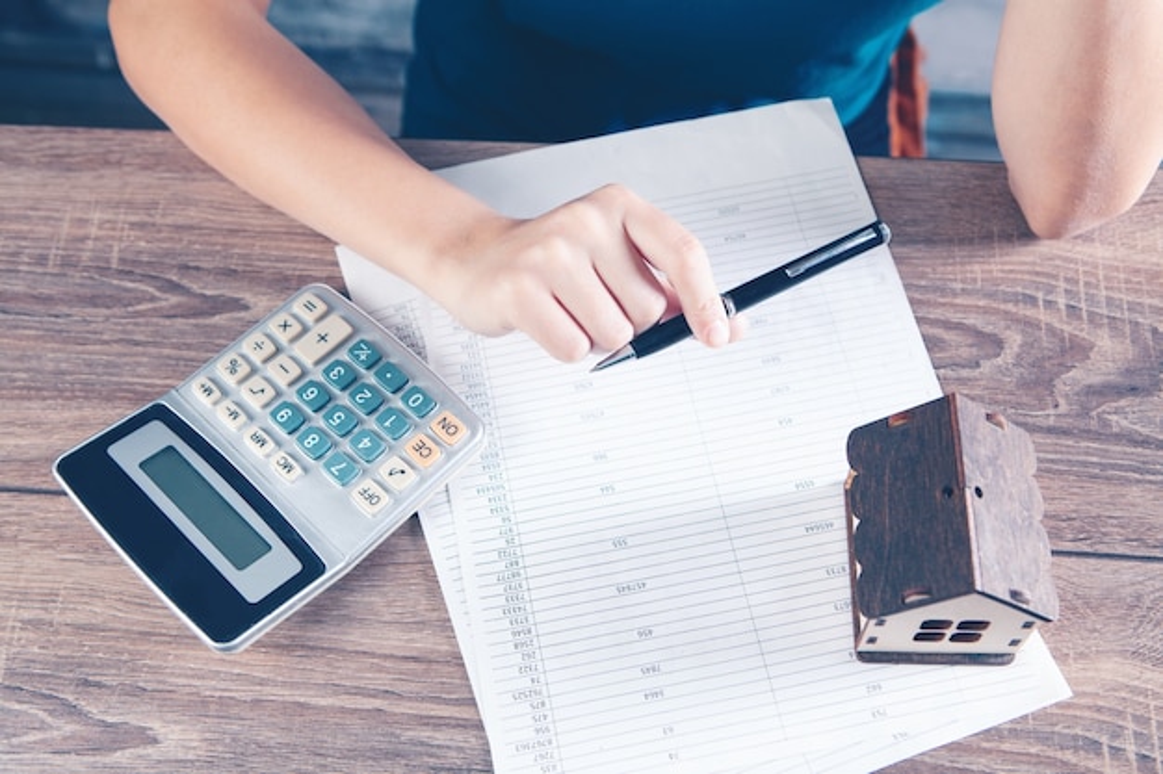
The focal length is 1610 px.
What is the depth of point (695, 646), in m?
0.620
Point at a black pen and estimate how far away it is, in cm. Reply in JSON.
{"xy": [757, 292], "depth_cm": 65.7}
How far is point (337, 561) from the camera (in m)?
0.618
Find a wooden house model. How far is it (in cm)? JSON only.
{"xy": [946, 537], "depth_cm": 56.6}
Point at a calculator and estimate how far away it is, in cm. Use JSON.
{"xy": [274, 466], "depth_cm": 63.5}
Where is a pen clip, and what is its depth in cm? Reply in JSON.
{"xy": [840, 249], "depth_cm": 66.3}
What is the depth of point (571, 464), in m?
0.649
